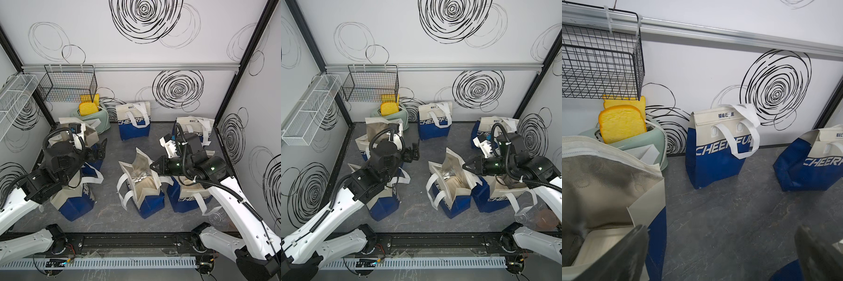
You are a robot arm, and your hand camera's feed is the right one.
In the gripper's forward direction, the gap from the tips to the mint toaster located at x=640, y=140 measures 34 centimeters.
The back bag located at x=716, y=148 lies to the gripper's left.
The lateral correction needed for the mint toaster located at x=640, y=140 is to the left.
